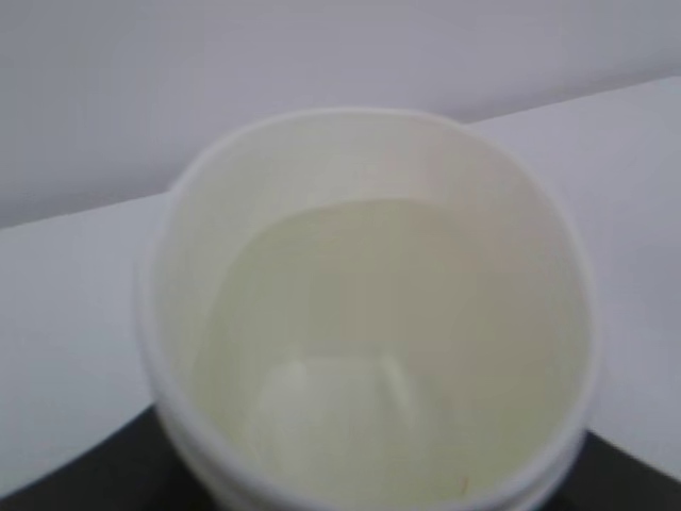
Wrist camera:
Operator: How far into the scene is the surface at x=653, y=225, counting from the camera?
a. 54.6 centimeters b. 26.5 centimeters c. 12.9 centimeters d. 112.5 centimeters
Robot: b. 26.5 centimeters
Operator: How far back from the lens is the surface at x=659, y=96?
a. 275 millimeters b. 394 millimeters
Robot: b. 394 millimeters
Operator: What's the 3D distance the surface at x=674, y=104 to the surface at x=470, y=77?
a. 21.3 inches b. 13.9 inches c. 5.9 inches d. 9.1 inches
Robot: c. 5.9 inches
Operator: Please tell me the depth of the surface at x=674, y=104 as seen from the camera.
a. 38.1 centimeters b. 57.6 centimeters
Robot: a. 38.1 centimeters
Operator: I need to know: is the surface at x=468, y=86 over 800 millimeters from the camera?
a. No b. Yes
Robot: a. No
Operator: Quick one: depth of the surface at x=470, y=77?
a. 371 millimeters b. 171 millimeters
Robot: a. 371 millimeters
